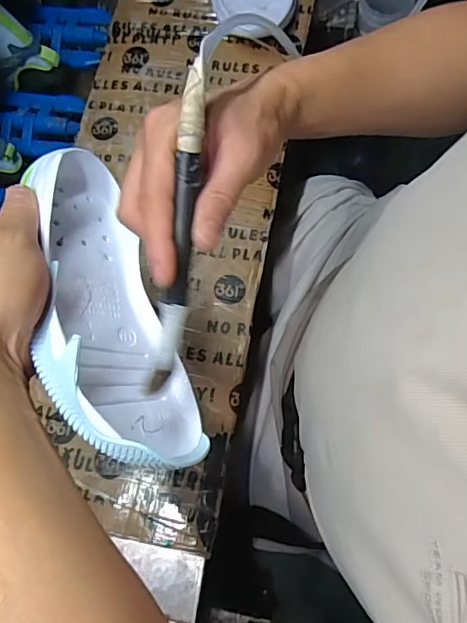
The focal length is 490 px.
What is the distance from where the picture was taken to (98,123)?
1.952 ft

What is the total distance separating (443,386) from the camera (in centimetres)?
18.6

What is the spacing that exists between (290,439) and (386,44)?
12.26 inches

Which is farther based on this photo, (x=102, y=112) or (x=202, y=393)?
(x=102, y=112)

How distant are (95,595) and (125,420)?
3.69 inches

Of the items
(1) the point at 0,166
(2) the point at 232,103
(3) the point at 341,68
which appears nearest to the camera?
(2) the point at 232,103

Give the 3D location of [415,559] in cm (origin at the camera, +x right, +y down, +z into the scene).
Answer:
(7.2, 9.8, 20.0)

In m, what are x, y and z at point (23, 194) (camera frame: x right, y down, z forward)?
(-0.133, -0.075, 0.311)

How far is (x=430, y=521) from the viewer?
192 mm

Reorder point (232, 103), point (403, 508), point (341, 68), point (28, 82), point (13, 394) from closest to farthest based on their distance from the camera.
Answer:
1. point (403, 508)
2. point (13, 394)
3. point (232, 103)
4. point (341, 68)
5. point (28, 82)

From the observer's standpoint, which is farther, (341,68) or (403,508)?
(341,68)

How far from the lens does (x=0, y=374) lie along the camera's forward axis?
0.252 meters

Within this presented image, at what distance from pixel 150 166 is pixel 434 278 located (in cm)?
15.5

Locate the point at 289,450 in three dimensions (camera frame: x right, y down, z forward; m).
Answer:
(0.048, 0.120, 0.429)

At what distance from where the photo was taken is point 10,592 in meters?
0.205

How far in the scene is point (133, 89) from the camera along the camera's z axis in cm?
59.9

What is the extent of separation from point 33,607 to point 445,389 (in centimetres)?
18.5

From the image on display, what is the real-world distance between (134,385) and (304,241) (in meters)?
0.379

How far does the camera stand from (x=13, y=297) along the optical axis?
0.842 feet

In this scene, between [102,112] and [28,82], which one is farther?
[28,82]

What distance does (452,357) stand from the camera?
0.183 m

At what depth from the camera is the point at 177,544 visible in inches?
19.19

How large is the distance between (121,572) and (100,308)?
0.158 metres
